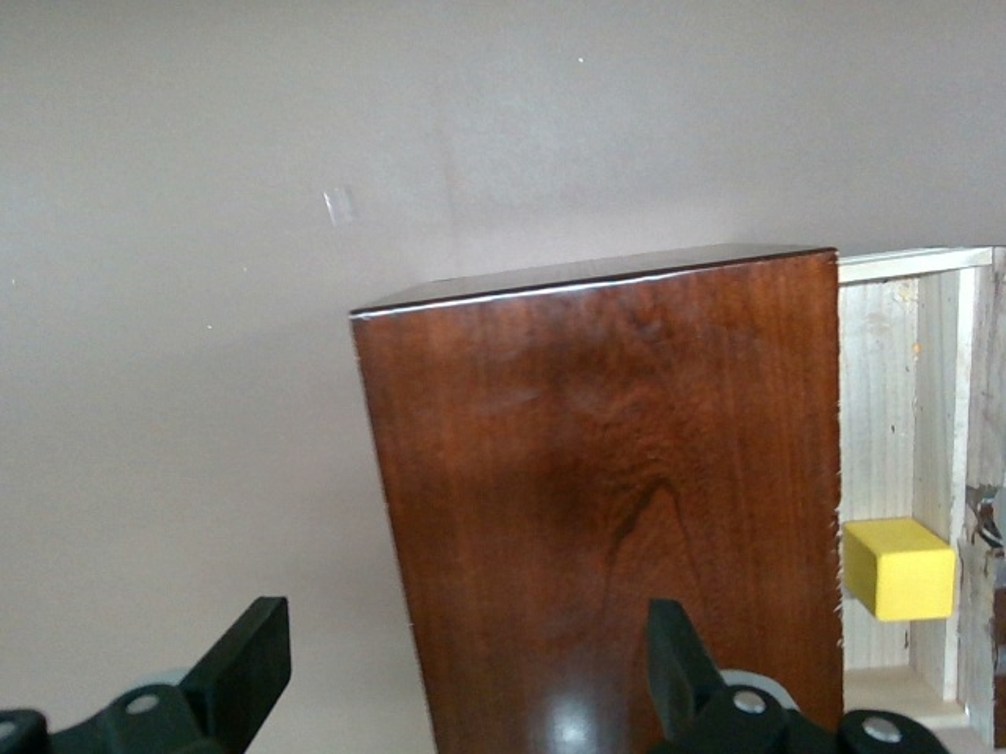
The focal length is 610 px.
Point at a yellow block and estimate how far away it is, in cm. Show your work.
Pixel: (901, 569)
Edges: (899, 517), (899, 621)
Size in pixels = 621 - 517 = 104 px
True size ≈ 6.9 cm
Distance = focal length × true size / size in pixels = 610 × 6.9 / 104 = 40.5 cm
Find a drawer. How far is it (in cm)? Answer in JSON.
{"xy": [904, 379], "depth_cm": 40.6}
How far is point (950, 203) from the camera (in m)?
0.489
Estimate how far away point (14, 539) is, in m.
0.609
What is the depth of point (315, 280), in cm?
53.3
